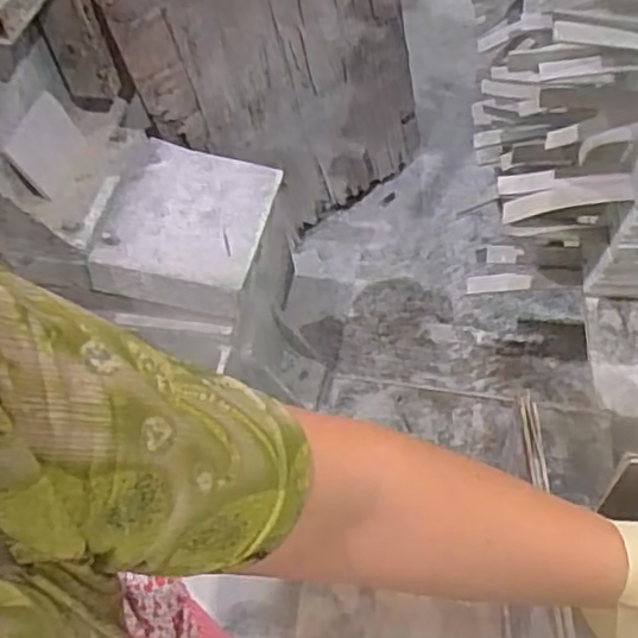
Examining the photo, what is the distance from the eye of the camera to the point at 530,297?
4.835 ft

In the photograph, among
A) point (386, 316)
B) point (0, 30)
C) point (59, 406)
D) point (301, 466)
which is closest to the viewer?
point (59, 406)

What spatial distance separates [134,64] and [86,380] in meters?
1.084

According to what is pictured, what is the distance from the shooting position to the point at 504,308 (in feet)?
4.829

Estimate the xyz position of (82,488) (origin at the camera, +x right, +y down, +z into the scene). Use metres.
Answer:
(-0.073, 0.054, 0.251)

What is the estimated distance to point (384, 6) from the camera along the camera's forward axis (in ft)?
4.735

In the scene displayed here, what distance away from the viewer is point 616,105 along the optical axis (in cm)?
101.1

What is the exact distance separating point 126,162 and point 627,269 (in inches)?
31.47

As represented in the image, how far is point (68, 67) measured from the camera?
1209 mm

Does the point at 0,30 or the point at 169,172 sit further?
the point at 169,172

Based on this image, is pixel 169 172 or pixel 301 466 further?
pixel 169 172

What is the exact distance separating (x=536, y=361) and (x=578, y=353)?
8.1 centimetres

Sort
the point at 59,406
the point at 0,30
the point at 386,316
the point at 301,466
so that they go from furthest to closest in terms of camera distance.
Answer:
the point at 386,316 → the point at 0,30 → the point at 301,466 → the point at 59,406

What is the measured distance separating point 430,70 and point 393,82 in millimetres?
393

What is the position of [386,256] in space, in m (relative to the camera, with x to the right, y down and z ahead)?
(0.149, -0.135, 1.600)

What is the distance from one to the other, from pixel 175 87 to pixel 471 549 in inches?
43.83

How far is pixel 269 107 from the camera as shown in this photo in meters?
1.442

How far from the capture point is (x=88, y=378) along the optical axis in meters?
0.255

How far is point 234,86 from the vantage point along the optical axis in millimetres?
1366

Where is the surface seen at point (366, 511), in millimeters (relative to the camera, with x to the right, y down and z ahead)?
(22, 85, 330)

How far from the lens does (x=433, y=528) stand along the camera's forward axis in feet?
1.102

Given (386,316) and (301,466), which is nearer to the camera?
(301,466)

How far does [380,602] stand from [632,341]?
56.9 centimetres
